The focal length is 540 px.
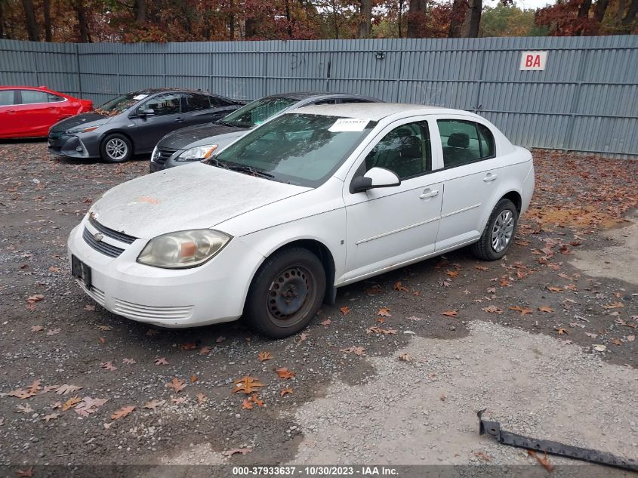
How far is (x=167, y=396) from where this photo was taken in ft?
11.5

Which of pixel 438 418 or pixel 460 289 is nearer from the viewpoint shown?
pixel 438 418

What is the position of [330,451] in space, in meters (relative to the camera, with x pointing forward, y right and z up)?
(3.05, 0.06, -1.20)

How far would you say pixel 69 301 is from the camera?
4.74m

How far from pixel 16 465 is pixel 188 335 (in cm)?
156

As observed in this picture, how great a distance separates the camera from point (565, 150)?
13539mm

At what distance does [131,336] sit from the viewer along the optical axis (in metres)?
4.20

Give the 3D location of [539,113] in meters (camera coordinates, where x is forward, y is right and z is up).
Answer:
(13.62, 5.53, 3.15)

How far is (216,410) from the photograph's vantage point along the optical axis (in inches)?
133

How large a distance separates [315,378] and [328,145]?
202 centimetres

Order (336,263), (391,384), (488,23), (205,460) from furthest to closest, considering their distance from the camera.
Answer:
(488,23) > (336,263) > (391,384) > (205,460)

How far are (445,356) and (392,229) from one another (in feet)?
3.93

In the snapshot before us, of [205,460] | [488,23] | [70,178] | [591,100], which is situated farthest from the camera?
[488,23]

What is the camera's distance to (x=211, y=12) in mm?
26344

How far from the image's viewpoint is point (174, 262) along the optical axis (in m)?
3.65

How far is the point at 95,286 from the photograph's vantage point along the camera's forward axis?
388 centimetres

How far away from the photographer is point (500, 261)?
622 cm

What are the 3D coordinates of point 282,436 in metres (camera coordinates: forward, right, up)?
(3.17, -0.21, -1.15)

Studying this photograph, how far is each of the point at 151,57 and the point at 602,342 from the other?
18368mm

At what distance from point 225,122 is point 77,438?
761 centimetres

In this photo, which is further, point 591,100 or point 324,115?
point 591,100

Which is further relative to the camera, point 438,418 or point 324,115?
point 324,115

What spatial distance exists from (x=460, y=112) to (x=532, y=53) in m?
9.22
